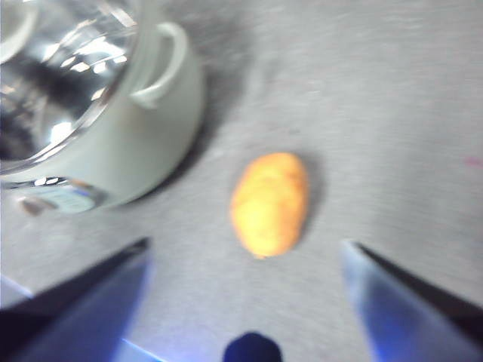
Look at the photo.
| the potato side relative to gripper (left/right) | right |
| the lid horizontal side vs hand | left |
